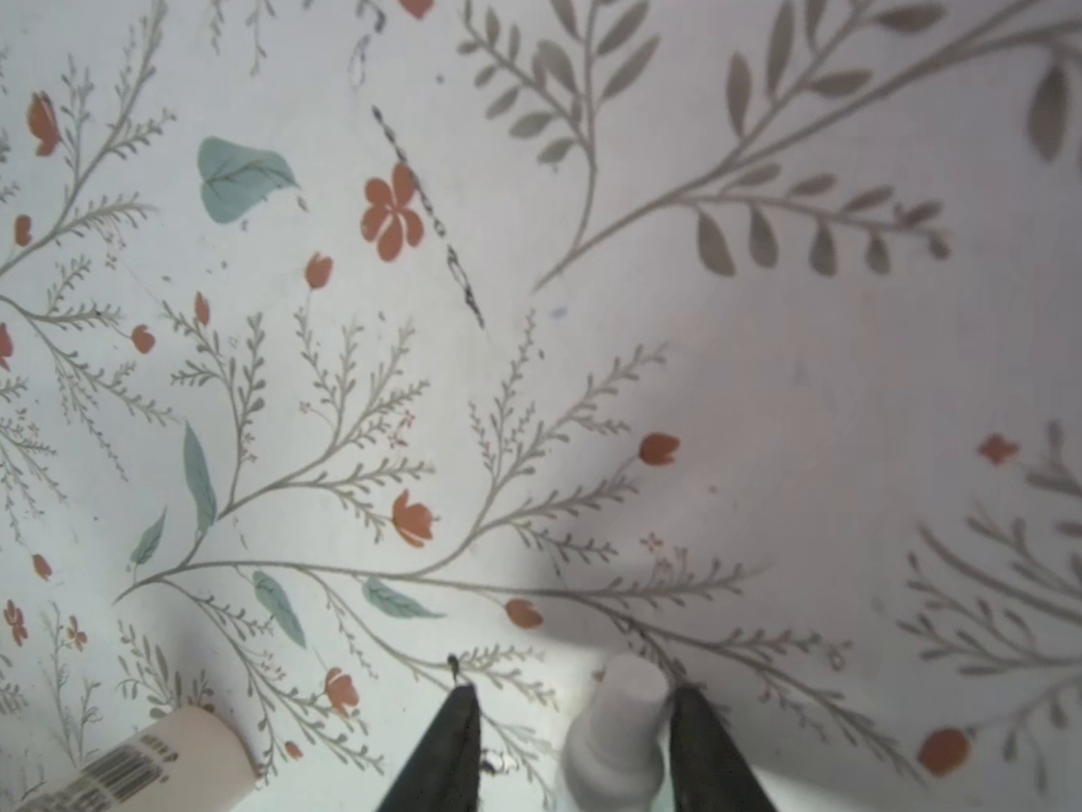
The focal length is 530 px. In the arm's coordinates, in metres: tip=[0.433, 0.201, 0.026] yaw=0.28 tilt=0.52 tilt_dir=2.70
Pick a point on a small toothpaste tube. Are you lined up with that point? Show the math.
Small toothpaste tube: pixel (615, 748)
Going straight down, the gripper lands at: (588, 705)
Offset right in the picture ≈ 0.006 m
Offset up in the picture ≈ -0.005 m
Picture right, in the arm's axes = (cos(yaw), sin(yaw)) = (cos(0.28), sin(0.28)) = (0.961, 0.276)
Picture up, in the arm's axes = (-sin(yaw), cos(yaw)) = (-0.276, 0.961)
Move = offset right × picture right + offset up × picture up = 0.006 × (0.961, 0.276) + (-0.005) × (-0.276, 0.961) = (0.007, -0.003) m
Goal = tip + move = (0.433, 0.201) + (0.007, -0.003) = (0.440, 0.198) m
Distance to move = √(0.007² + (-0.003)²) = 0.008 m
Lined up (within 0.02 m)? 0.008 < 0.02, so yes
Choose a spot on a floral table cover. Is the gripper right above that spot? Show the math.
Floral table cover: pixel (807, 369)
Going straight down, the gripper lands at: (588, 705)
Offset right in the picture ≈ 0.035 m
Offset up in the picture ≈ 0.060 m
Picture right, in the arm's axes = (cos(yaw), sin(yaw)) = (cos(0.28), sin(0.28)) = (0.961, 0.276)
Picture up, in the arm's axes = (-sin(yaw), cos(yaw)) = (-0.276, 0.961)
Move = offset right × picture right + offset up × picture up = 0.035 × (0.961, 0.276) + 0.060 × (-0.276, 0.961) = (0.017, 0.067) m
Goal = tip + move = (0.433, 0.201) + (0.017, 0.067) = (0.450, 0.268) m
Distance to move = √(0.017² + 0.067²) = 0.069 m
Lined up (within 0.02 m)? 0.069 ≥ 0.02, so no
